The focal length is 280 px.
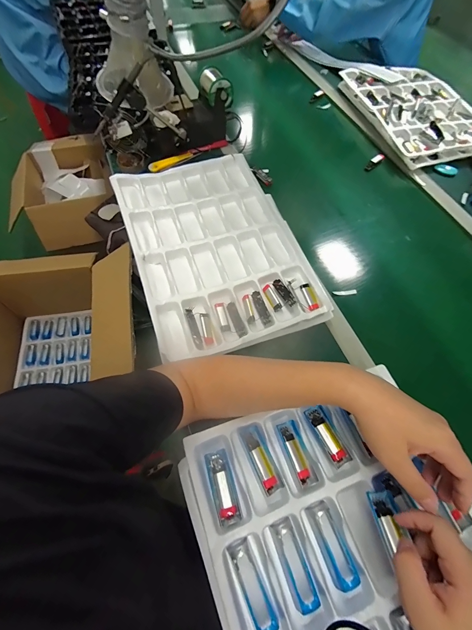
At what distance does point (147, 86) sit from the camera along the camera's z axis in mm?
686

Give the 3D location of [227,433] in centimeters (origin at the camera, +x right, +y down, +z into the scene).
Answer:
(-1.2, 15.9, 37.9)

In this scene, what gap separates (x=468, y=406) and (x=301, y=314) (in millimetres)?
683

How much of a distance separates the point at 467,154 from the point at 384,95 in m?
0.327

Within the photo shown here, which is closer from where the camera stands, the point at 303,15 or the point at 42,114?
the point at 303,15

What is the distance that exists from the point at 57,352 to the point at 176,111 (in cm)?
97.0

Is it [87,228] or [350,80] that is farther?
[87,228]

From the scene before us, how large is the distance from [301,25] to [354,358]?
1294 mm

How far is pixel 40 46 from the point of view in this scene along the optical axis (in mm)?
1418

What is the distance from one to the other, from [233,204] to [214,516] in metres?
0.574

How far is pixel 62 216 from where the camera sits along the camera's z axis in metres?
1.229

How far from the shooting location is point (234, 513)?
334 millimetres

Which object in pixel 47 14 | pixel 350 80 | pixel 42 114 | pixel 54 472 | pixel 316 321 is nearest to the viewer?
pixel 54 472

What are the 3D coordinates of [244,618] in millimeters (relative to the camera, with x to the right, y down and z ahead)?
(9, 324, 301)

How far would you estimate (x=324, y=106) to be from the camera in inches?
37.29

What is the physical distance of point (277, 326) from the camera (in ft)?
1.597

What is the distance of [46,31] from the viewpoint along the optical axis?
1.399 meters

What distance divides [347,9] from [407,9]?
0.766ft

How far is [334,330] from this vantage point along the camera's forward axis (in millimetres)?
524

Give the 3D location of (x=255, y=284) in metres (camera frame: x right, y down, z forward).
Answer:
(0.037, -0.058, 0.531)

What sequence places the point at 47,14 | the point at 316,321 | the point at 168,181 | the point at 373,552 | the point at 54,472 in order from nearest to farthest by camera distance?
the point at 54,472 → the point at 373,552 → the point at 316,321 → the point at 168,181 → the point at 47,14

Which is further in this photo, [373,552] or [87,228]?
[87,228]

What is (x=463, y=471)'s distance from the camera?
274mm
